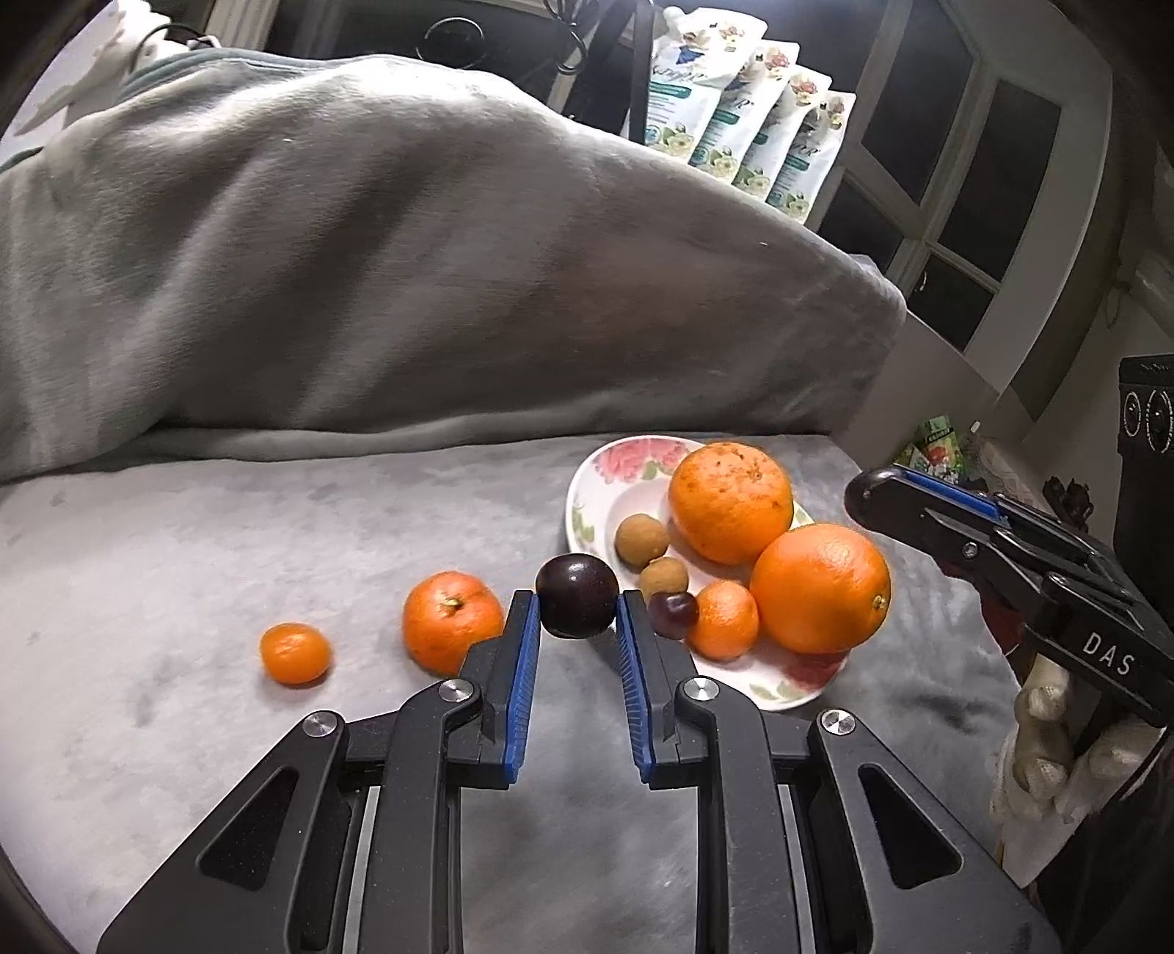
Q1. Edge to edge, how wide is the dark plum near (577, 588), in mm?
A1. Approximately 22 mm.

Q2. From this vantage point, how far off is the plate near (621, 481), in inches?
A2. That's 10.1 in.

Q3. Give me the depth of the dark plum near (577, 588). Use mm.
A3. Looks like 117 mm.

